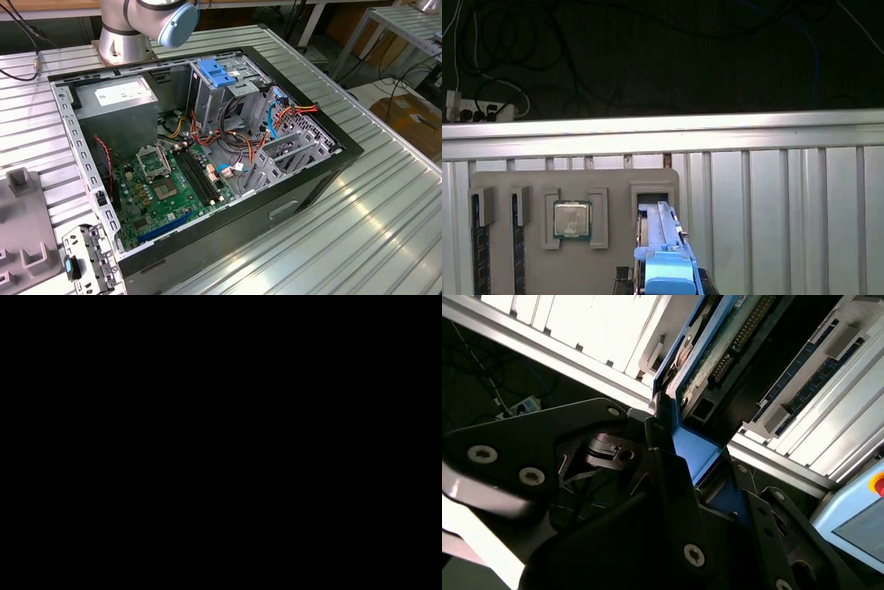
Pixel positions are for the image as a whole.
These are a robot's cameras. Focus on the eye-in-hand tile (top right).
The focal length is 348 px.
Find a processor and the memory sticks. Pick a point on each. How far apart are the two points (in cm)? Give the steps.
Processor: at (573, 220), depth ~ 33.3 cm
Memory sticks: at (481, 258), depth ~ 33.1 cm
Gap across the image ~ 9.6 cm
Depth gap = 33.3 - 33.1 = 0.2 cm
Total distance = sqrt(gap across the image**2 + depth gap**2) = sqrt(9.6**2 + 0.2**2) = 9.6 cm
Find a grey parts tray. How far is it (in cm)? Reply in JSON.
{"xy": [531, 181], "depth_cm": 34.2}
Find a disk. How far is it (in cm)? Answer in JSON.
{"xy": [660, 232], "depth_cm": 17.6}
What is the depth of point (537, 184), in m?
0.341
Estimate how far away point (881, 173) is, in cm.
35.9
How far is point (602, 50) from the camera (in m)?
1.190
